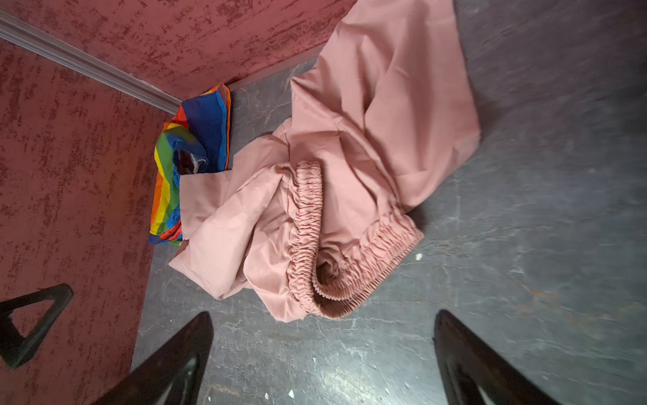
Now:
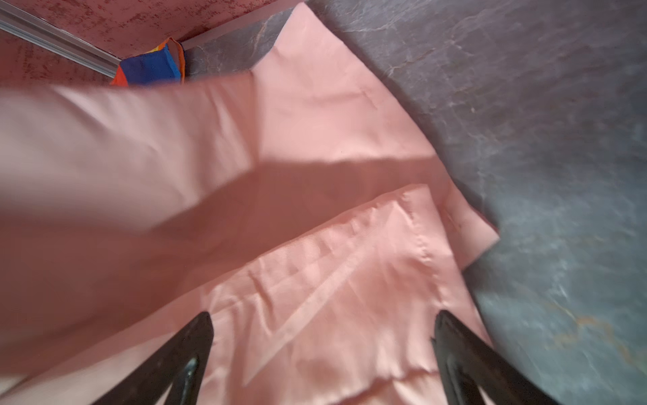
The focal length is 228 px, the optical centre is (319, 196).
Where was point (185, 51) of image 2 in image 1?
[231, 92]
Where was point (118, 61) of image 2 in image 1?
[180, 102]
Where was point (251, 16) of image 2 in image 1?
[282, 64]
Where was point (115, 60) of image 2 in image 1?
[177, 101]
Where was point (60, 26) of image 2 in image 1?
[141, 78]
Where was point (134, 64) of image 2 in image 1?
[192, 103]
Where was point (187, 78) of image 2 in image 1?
[232, 113]
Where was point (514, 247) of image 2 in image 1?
[482, 237]
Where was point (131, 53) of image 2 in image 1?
[189, 95]
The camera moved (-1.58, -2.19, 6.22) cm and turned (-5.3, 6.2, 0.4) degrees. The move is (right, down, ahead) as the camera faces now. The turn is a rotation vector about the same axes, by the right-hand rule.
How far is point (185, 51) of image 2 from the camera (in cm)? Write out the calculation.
In image 1: (231, 92)
Lens distortion: small, but non-square pixels can throw off triangulation
Depth ≈ 40.6 cm
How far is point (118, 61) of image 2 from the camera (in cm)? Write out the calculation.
In image 1: (180, 102)
Lens distortion: small, but non-square pixels can throw off triangulation
Depth ≈ 53.1 cm
